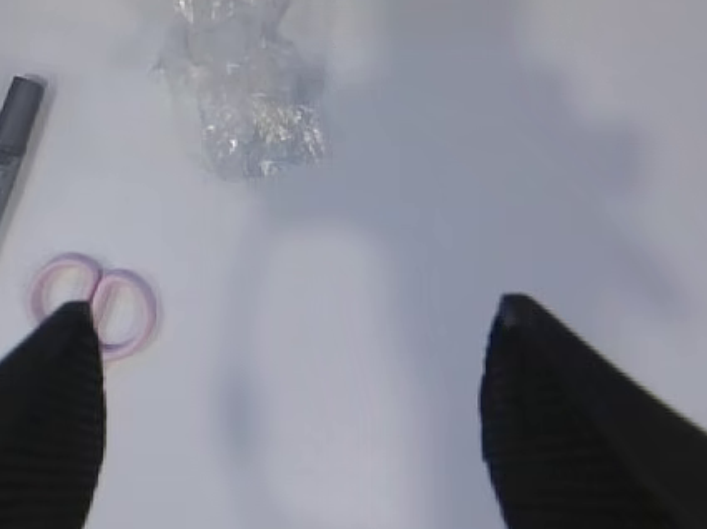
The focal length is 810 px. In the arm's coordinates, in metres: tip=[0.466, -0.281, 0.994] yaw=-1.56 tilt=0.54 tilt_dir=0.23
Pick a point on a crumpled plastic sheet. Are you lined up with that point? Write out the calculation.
Crumpled plastic sheet: pixel (240, 74)
Where the gripper would land: (346, 264)
Gap right in the picture ≈ -0.045 m
Gap up in the picture ≈ 0.079 m
Picture right, in the arm's axes = (cos(yaw), sin(yaw)) = (cos(-1.56), sin(-1.56)) = (0.011, -1.000)
Picture up, in the arm's axes = (-sin(yaw), cos(yaw)) = (1.000, 0.011)
Move = gap right · picture right + gap up · picture up = -0.045 · (0.011, -1.000) + 0.079 · (1.000, 0.011) = (0.079, 0.046) m
New position = tip + move = (0.466, -0.281) + (0.079, 0.046) = (0.545, -0.235) m
Length of the move = √(0.079² + 0.046²) = 0.091 m
Lined up (within 0.02 m)? 0.091 ≥ 0.02, so no
